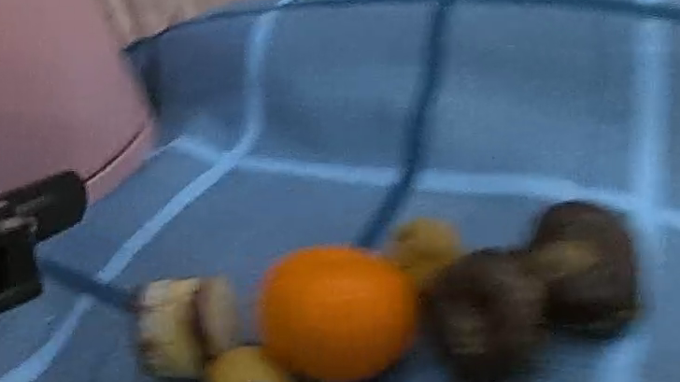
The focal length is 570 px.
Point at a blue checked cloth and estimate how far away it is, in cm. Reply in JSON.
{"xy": [573, 103], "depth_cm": 23.7}
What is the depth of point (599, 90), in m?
0.233
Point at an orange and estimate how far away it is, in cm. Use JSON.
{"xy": [341, 314], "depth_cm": 15.8}
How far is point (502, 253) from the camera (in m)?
0.162
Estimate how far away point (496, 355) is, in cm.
15.4
